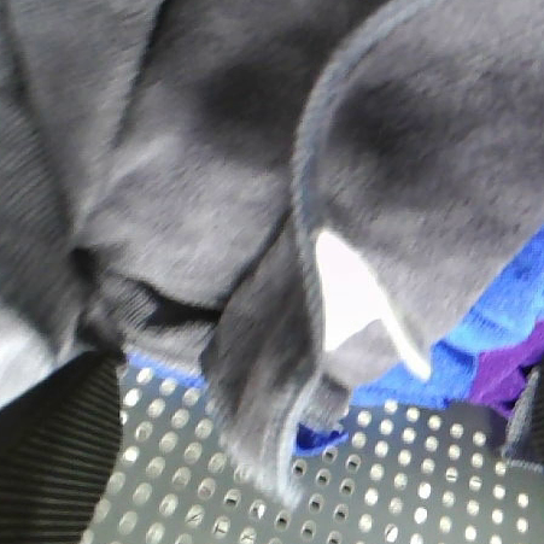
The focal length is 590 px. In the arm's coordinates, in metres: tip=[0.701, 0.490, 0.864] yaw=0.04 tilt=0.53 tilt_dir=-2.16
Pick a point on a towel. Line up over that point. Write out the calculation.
Towel: at (186, 154)
Spot straight below the gripper: (326, 393)
Error right in the picture ~ -0.053 m
Error up in the picture ~ 0.014 m
Picture right, in the arm's axes = (cos(yaw), sin(yaw)) = (cos(0.04), sin(0.04)) = (0.999, 0.040)
Picture up, in the arm's axes = (-sin(yaw), cos(yaw)) = (-0.040, 0.999)
Move = error right * picture right + error up * picture up = -0.053 * (0.999, 0.040) + 0.014 * (-0.040, 0.999) = (-0.054, 0.012) m
Target = tip + move = (0.701, 0.490) + (-0.054, 0.012) = (0.647, 0.502) m
Distance to move = sqrt((-0.054)**2 + 0.012**2) = 0.055 m
Lined up before moving (within 0.02 m)? 0.055 >= 0.02, so no
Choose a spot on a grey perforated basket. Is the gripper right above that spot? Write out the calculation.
Grey perforated basket: at (426, 493)
Spot straight below the gripper: (326, 393)
Error right in the picture ~ 0.030 m
Error up in the picture ~ -0.140 m
Picture right, in the arm's axes = (cos(yaw), sin(yaw)) = (cos(0.04), sin(0.04)) = (0.999, 0.040)
Picture up, in the arm's axes = (-sin(yaw), cos(yaw)) = (-0.040, 0.999)
Move = error right * picture right + error up * picture up = 0.030 * (0.999, 0.040) + (-0.140) * (-0.040, 0.999) = (0.036, -0.139) m
Target = tip + move = (0.701, 0.490) + (0.036, -0.139) = (0.737, 0.351) m
Distance to move = sqrt(0.036**2 + (-0.139)**2) = 0.144 m
Lined up (within 0.02 m)? 0.144 >= 0.02, so no
